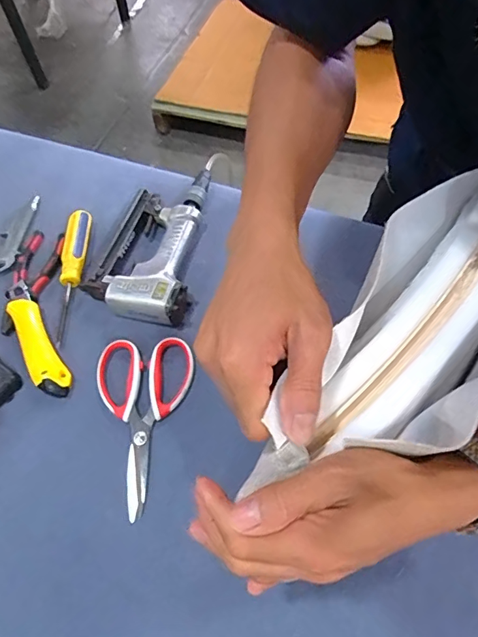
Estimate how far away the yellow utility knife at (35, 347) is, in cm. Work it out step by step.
Edges: (14, 299), (60, 396)
Actual size across the line of sight ≈ 12.5 cm
Size in the image = sqrt((60 - 14)^2 + (396 - 299)^2) = 107 px
Focal length ≈ 460 px
Depth = focal length * actual size / size in the image = 460 * 12.5 / 107 = 53.7 cm
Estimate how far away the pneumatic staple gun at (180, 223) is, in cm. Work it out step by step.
Edges: (216, 153), (175, 327)
Actual size across the line of sight ≈ 23.8 cm
Size in the image = sqrt((216 - 175)^2 + (327 - 153)^2) = 179 px
Depth = focal length * actual size / size in the image = 460 * 23.8 / 179 = 61.2 cm
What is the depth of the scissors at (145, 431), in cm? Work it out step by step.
Edges: (131, 341), (131, 524)
Actual size across the line of sight ≈ 19.5 cm
Size in the image = 524 - 341 = 183 px
Depth = focal length * actual size / size in the image = 460 * 19.5 / 183 = 49.0 cm
